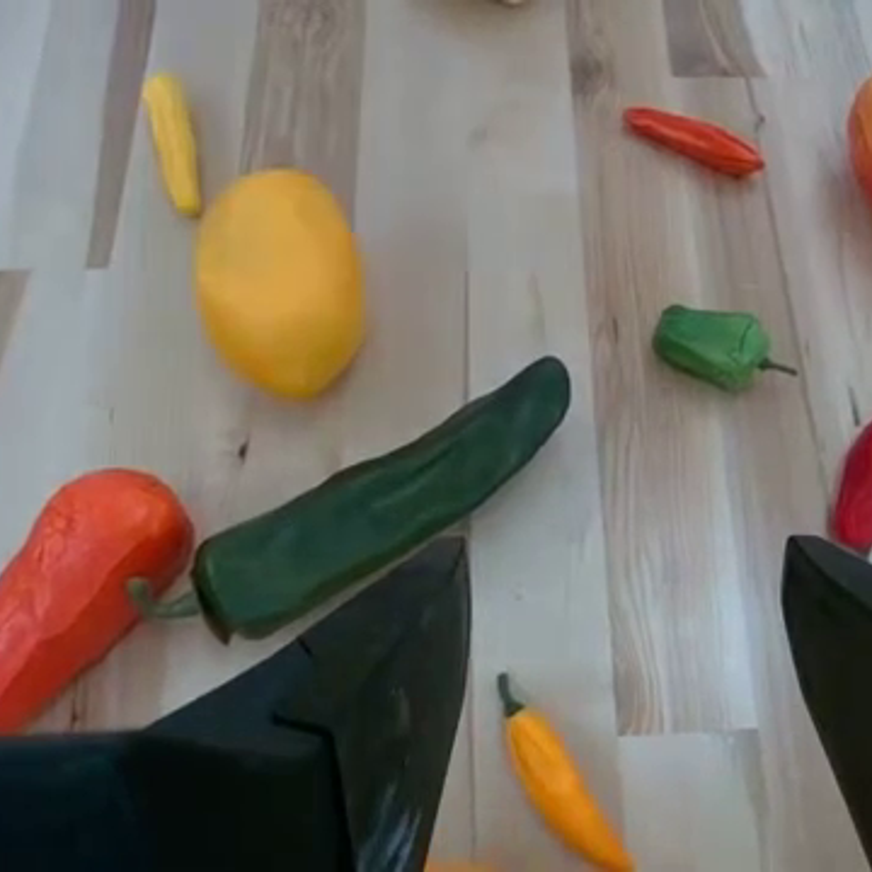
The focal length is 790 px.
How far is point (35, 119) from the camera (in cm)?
31.4
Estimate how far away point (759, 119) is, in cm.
32.8
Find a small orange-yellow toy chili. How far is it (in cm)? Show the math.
Pixel: (565, 788)
Edge pixels: (525, 796), (578, 766)
Span in pixels = √((578 - 525)² + (796 - 766)²) = 61 px
Real span ≈ 1.7 cm
Distance from the camera = focal length · real span / span in pixels = 790 · 1.7 / 61 = 22.0 cm
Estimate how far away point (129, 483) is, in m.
0.23
